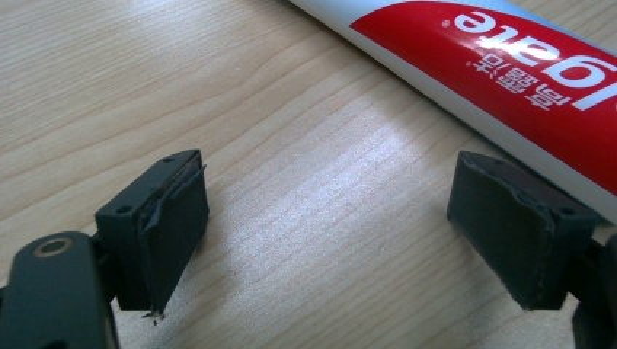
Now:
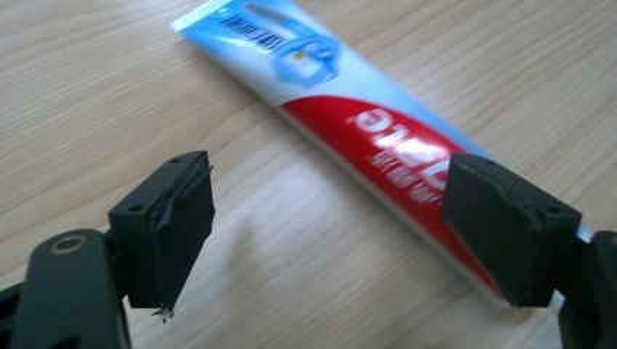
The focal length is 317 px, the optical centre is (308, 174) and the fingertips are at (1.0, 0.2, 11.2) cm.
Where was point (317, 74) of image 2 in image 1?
out of view
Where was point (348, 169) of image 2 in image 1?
[434, 92]
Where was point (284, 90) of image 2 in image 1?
[355, 5]
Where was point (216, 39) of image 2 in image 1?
out of view
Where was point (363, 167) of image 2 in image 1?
[459, 82]
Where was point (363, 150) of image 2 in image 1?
[465, 55]
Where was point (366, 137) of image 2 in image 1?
[468, 39]
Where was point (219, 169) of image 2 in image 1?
[270, 104]
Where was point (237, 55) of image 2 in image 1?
out of view
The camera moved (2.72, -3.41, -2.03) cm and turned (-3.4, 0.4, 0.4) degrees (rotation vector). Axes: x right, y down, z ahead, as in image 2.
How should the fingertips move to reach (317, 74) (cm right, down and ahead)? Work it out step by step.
Same point in image 1: out of view, so can't triangulate
Estimated depth ≈ 12.6 cm
Right of the camera = (x − centre x) × depth / focal length = (317 − 308) × 12.6 / 317 = 0.4 cm
Down from the camera = (y − centre y) × depth / focal length = (74 − 174) × 12.6 / 317 = -4.0 cm
Offset = (right, down, depth) − fingertips = (0.4, -4.0, 12.6) − (1.0, 0.2, 11.2) = (-0.6, -4.2, 1.4) cm
Between the fingers? no
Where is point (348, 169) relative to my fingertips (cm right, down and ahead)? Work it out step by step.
Same point in image 1: (434, 92)
Lens distortion: small
With the camera's turn undone = (434, 92) rotated by (3.4, -0.4, -0.4) degrees = (433, 71)
Parallax in y = 71 − 169 = -98 px
Pixels from centre = 71 − 174 = -103 px
Depth = (focal length × move down − pixels from centre × move ahead) / parallax = (317 × (-3.41) − (-103) × (-2.03)) / (-98) = (-1080.97 − 209.09) / (-98) = -1290.06 / (-98) = 13.2 cm
Right of the camera = (x − centre x) × depth / focal length = (348 − 308) × 13.2 / 317 = 1.7 cm
Down from the camera = (y − centre y) × depth / focal length = (169 − 174) × 13.2 / 317 = -0.2 cm
Offset = (right, down, depth) − fingertips = (1.7, -0.2, 13.2) − (1.0, 0.2, 11.2) = (0.7, -0.4, 2.0) cm
Between the fingers? no
